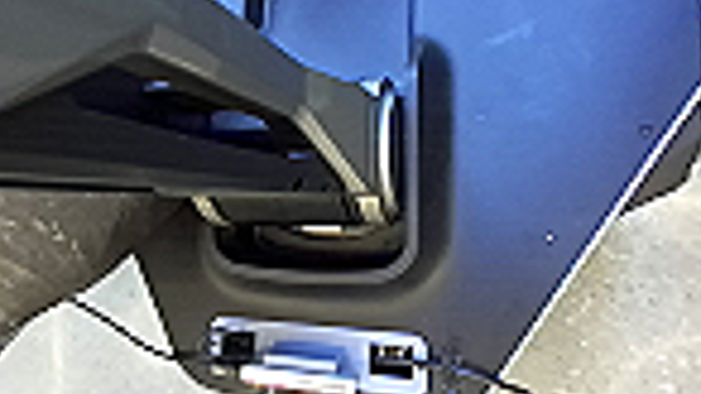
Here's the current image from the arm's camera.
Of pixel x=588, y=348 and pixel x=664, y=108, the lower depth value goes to pixel x=664, y=108.
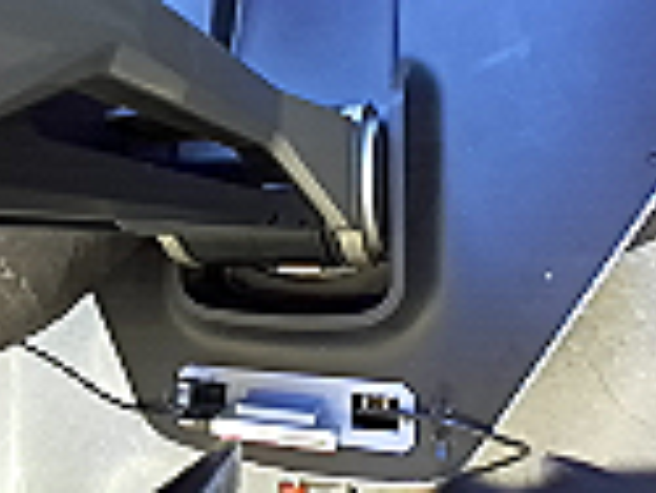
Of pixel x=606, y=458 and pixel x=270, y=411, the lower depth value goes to pixel x=270, y=411.
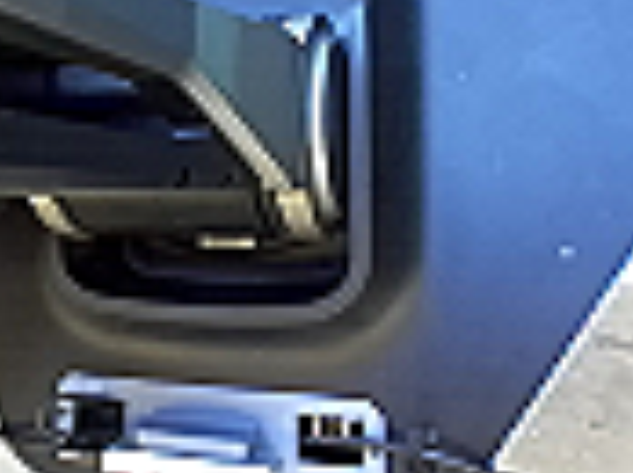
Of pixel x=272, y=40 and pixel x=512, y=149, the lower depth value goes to pixel x=272, y=40.
